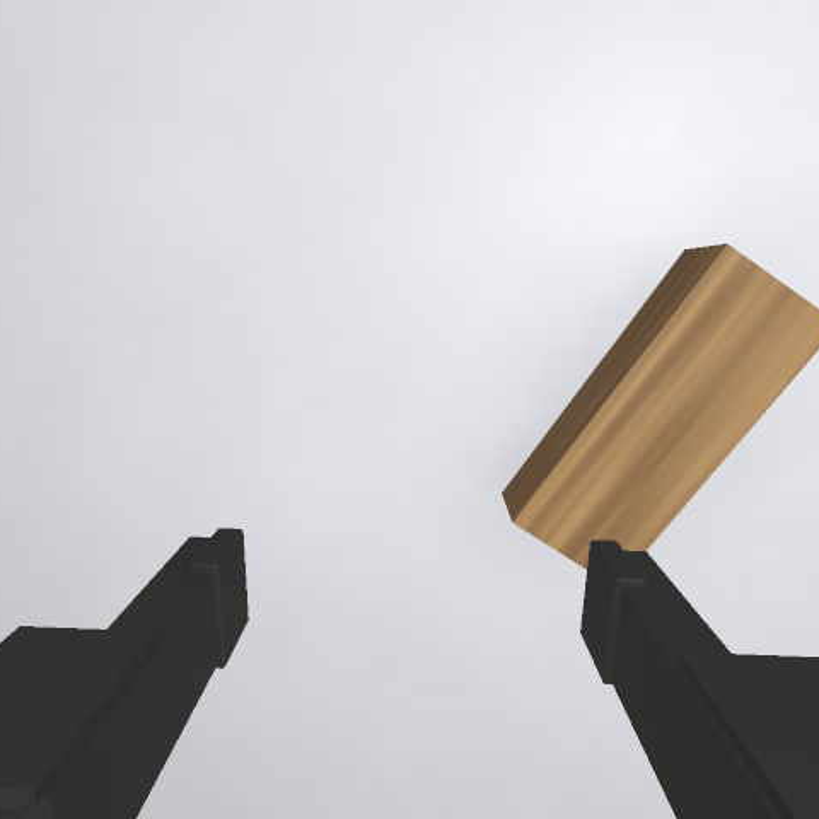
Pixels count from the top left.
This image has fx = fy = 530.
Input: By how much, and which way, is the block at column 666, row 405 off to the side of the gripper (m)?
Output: Right by 0.071 metres
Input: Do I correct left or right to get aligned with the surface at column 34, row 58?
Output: Left
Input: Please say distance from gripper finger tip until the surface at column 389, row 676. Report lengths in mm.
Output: 120 millimetres
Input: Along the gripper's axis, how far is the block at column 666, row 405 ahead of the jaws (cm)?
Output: 5.6 centimetres
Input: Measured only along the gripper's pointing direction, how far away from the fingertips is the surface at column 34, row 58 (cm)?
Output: 8.2 centimetres
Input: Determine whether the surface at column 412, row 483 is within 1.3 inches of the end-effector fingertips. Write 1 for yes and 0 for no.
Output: 0
